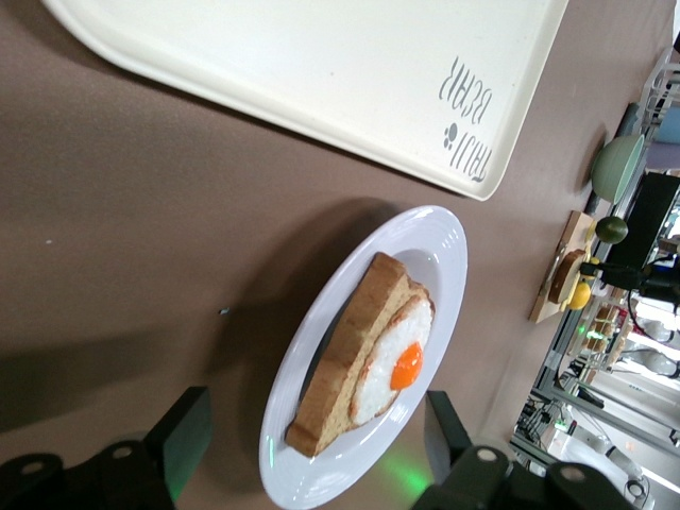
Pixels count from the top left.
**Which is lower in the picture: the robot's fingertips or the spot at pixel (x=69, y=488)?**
the spot at pixel (x=69, y=488)

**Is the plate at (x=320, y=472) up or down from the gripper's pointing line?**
down

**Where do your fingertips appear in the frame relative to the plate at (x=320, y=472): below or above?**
above

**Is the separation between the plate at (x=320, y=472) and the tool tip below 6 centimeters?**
no

